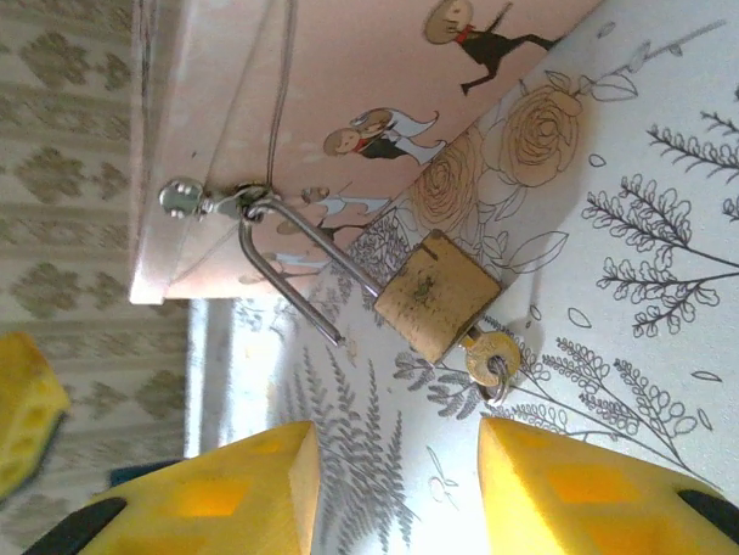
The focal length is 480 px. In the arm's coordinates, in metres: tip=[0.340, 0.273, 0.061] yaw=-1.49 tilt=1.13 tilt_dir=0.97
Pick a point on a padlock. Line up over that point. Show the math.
Padlock: pixel (435, 300)
Spot straight below the gripper: (555, 420)
Offset right in the image ≈ -0.021 m
Offset up in the image ≈ 0.031 m
Image right, in the arm's axes = (cos(yaw), sin(yaw)) = (cos(-1.49), sin(-1.49)) = (0.081, -0.997)
Image up, in the arm's axes = (-sin(yaw), cos(yaw)) = (0.997, 0.081)
Move = offset right · image right + offset up · image up = -0.021 · (0.081, -0.997) + 0.031 · (0.997, 0.081) = (0.029, 0.023) m
Target = tip + move = (0.340, 0.273) + (0.029, 0.023) = (0.369, 0.296) m
Distance to move = √(0.029² + 0.023²) = 0.037 m
Lined up before moving (within 0.02 m)? 0.037 ≥ 0.02, so no
